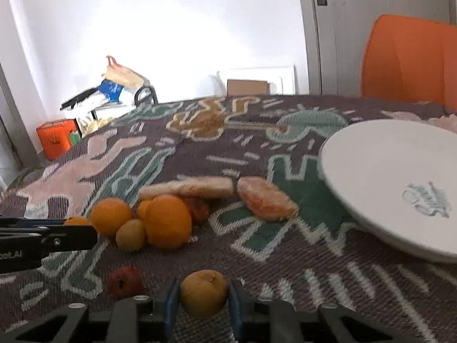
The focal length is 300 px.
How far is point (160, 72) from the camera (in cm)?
180.9
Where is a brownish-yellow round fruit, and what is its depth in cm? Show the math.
Location: (204, 293)
Edges: (202, 317), (205, 269)
Apparent size = √((205 - 202)² + (317 - 269)²) = 48 px
Physical size ≈ 2.1 cm
Depth = focal length × physical size / apparent size = 300 × 2.1 / 48 = 13.1 cm
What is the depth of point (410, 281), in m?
0.165
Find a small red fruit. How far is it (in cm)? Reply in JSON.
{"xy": [124, 281], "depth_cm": 19.9}
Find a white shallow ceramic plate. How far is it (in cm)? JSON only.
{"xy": [378, 174], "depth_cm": 25.1}
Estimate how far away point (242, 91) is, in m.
1.649
